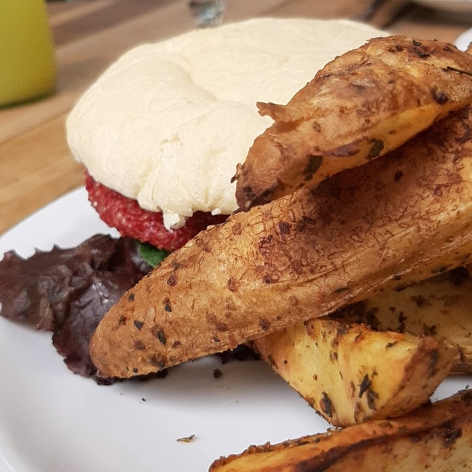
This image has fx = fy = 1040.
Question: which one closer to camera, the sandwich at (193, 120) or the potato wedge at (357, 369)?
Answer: potato wedge

